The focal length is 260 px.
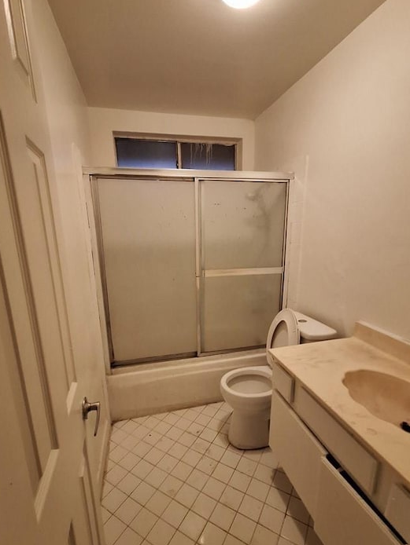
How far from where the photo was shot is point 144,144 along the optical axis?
2.46 metres

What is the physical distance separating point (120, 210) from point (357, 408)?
1.71 meters

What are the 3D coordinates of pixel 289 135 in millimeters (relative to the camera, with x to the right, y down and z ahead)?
(617, -993, 1989)

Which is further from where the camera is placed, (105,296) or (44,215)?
(105,296)

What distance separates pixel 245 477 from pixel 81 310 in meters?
1.32

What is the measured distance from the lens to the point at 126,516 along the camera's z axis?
1213mm

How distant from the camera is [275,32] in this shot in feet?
4.66

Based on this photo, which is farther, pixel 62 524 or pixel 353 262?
pixel 353 262

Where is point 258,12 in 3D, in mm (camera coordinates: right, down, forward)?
(246, -1193, 1296)

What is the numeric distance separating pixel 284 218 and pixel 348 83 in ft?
2.86

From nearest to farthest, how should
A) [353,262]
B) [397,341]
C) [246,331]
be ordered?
1. [397,341]
2. [353,262]
3. [246,331]

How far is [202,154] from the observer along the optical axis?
258 cm

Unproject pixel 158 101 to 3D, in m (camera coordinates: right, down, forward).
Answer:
(-0.36, -1.30, 2.10)

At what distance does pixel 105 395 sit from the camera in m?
1.73

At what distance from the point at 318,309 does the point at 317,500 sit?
1.07m

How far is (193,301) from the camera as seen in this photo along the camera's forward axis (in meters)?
2.03

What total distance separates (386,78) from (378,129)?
0.67 ft

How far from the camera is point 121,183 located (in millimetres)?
1795

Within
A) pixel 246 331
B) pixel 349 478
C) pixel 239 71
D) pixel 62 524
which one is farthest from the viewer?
pixel 246 331

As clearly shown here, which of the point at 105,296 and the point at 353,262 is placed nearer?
the point at 353,262

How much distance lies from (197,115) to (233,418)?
2.45 meters

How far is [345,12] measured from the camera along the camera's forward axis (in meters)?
1.31

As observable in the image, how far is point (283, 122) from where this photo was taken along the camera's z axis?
6.70ft
